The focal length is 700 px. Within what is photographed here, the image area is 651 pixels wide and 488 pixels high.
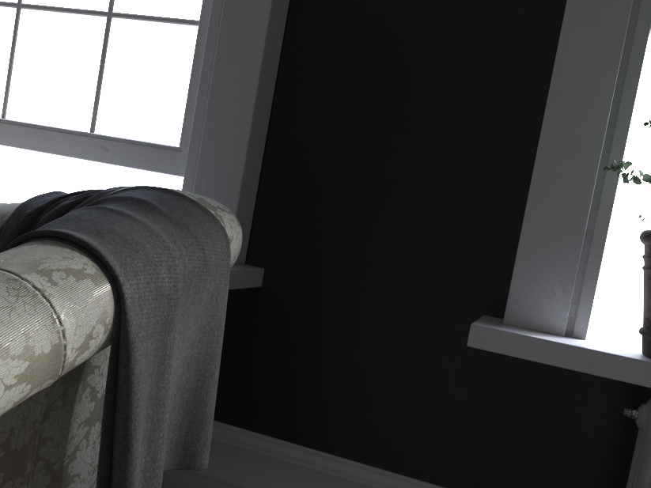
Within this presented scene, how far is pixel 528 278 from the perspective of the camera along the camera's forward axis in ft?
6.77

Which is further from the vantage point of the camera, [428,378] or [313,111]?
[313,111]

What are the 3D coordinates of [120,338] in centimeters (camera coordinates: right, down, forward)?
(-33, 15, 112)

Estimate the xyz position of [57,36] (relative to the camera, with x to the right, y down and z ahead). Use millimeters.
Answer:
(-1039, -802, 2773)

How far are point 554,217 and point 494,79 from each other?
506 mm

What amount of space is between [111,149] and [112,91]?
0.22 metres

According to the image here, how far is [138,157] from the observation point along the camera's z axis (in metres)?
2.61

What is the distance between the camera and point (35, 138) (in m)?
2.77

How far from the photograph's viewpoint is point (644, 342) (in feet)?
6.27

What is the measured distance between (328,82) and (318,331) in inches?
33.7

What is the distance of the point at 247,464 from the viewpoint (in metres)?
2.48

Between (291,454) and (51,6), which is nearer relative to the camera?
(291,454)

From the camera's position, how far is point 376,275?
236 centimetres

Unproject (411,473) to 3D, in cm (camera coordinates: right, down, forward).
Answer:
(29, 77, 231)

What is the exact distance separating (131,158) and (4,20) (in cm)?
84

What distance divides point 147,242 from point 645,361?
1.33m

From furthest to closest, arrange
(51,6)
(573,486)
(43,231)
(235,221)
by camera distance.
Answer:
(51,6) → (573,486) → (235,221) → (43,231)

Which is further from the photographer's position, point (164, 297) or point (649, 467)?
point (649, 467)

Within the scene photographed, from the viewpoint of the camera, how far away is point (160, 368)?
1232 mm

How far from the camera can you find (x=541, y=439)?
2.18m

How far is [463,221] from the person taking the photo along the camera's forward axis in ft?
7.44

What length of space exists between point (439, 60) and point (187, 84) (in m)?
0.91

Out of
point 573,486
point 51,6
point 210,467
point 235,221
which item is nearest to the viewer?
point 235,221
